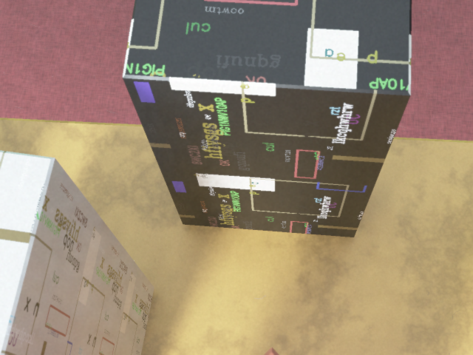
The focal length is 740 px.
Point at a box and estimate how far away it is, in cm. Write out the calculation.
Location: (270, 106)
Edges: (139, 118), (400, 118)
Size in pixels = 400 − 139 = 261 px
Physical size ≈ 9.0 cm
Depth = focal length × physical size / size in pixels = 740 × 9.0 / 261 = 25.5 cm
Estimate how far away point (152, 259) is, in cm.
37.9
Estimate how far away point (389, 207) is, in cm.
38.2
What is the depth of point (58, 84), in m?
1.397
